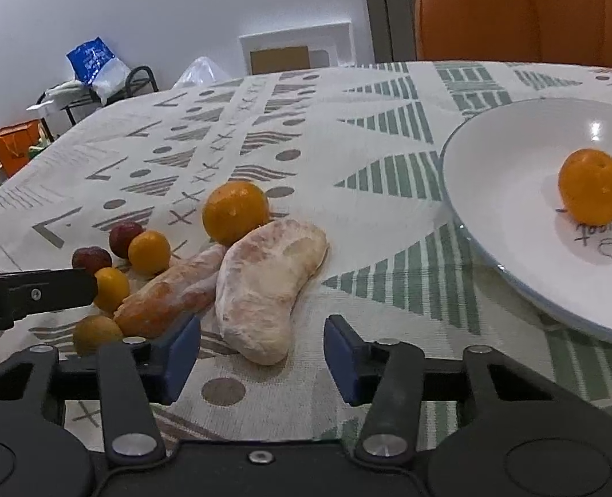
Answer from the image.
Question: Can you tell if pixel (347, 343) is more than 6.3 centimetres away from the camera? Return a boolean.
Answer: true

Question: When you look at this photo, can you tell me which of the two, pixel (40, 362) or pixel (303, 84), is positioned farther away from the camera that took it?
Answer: pixel (303, 84)

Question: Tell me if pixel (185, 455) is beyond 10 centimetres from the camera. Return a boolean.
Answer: false

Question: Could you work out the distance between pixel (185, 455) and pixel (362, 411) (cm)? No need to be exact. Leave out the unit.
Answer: 11

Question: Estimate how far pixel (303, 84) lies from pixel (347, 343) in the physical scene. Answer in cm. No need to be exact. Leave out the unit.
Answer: 38

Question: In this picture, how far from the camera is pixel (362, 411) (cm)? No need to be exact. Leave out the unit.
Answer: 15

